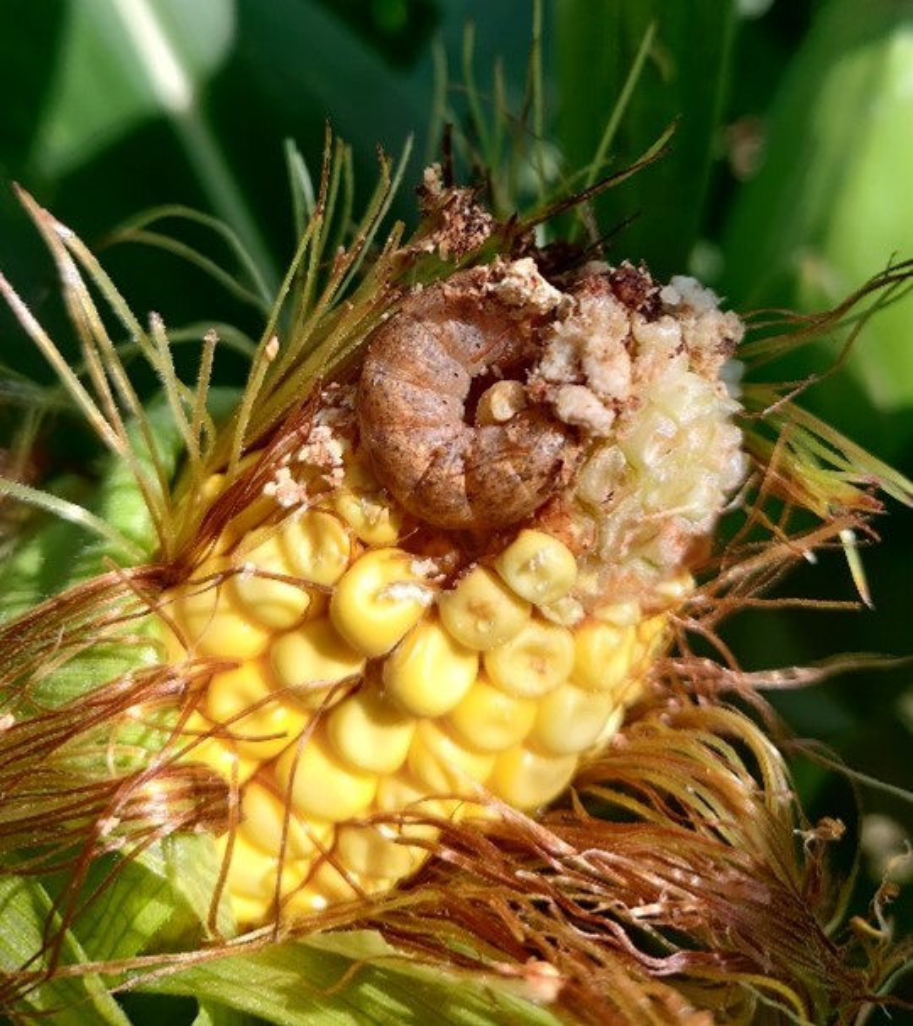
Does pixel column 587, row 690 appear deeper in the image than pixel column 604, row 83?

No.

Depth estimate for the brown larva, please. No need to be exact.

157 mm.

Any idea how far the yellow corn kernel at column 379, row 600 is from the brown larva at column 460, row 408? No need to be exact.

17 mm.

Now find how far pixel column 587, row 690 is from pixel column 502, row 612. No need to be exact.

12 mm.

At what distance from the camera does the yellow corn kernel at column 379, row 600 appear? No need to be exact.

159 mm.

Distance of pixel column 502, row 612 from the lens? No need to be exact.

158 mm.

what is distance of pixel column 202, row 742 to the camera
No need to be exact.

164 mm.

